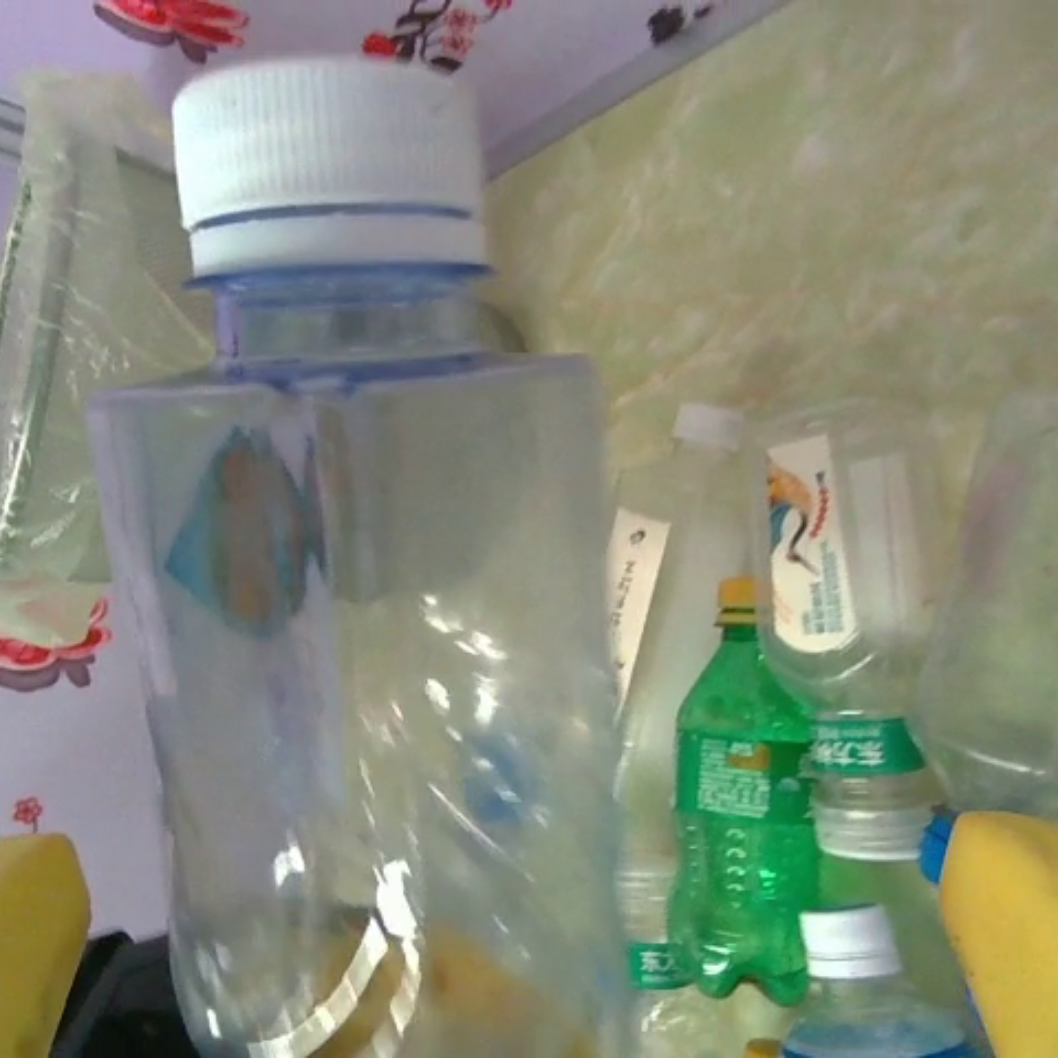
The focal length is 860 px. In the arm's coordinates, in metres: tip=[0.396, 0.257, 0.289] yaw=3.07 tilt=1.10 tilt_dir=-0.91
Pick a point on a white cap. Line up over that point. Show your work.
White cap: pixel (849, 942)
Spot straight below the gripper: right of the picture
Error right in the picture ≈ -0.111 m
Error up in the picture ≈ -0.046 m
Picture right, in the arm's axes = (cos(yaw), sin(yaw)) = (cos(3.07), sin(3.07)) = (-0.997, 0.072)
Picture up, in the arm's axes = (-sin(yaw), cos(yaw)) = (-0.072, -0.997)
Move = error right × picture right + error up × picture up = -0.111 × (-0.997, 0.072) + (-0.046) × (-0.072, -0.997) = (0.114, 0.038) m
Target = tip + move = (0.396, 0.257) + (0.114, 0.038) = (0.510, 0.295) m
Distance to move = √(0.114² + 0.038²) = 0.120 m
Lined up before moving (within 0.02 m)? 0.120 ≥ 0.02, so no
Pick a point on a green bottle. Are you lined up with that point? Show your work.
Green bottle: pixel (746, 880)
Spot straight below the gripper: right of the picture
Error right in the picture ≈ -0.146 m
Error up in the picture ≈ -0.028 m
Picture right, in the arm's axes = (cos(yaw), sin(yaw)) = (cos(3.07), sin(3.07)) = (-0.997, 0.072)
Picture up, in the arm's axes = (-sin(yaw), cos(yaw)) = (-0.072, -0.997)
Move = error right × picture right + error up × picture up = -0.146 × (-0.997, 0.072) + (-0.028) × (-0.072, -0.997) = (0.148, 0.017) m
Target = tip + move = (0.396, 0.257) + (0.148, 0.017) = (0.544, 0.274) m
Distance to move = √(0.148² + 0.017²) = 0.149 m
Lined up (within 0.02 m)? 0.149 ≥ 0.02, so no
